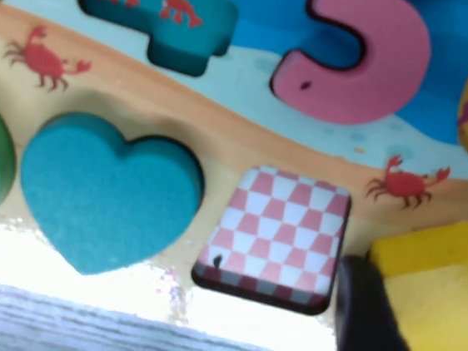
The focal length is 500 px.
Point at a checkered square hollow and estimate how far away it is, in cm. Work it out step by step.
Pixel: (272, 246)
Opposite edges: (221, 218), (336, 250)
Size in pixels = √((336 - 221)² + (250 - 218)²) = 119 px
Actual size ≈ 2.7 cm
Depth = focal length · actual size / size in pixels = 500 · 2.7 / 119 = 11.3 cm
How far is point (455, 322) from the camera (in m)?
0.107
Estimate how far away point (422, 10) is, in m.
0.090
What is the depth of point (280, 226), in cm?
11.3
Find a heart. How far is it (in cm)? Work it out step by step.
Pixel: (111, 199)
Opposite edges: (72, 113), (153, 254)
Size in pixels = √((153 - 72)² + (254 - 113)²) = 163 px
Actual size ≈ 3.3 cm
Depth = focal length · actual size / size in pixels = 500 · 3.3 / 163 = 10.1 cm
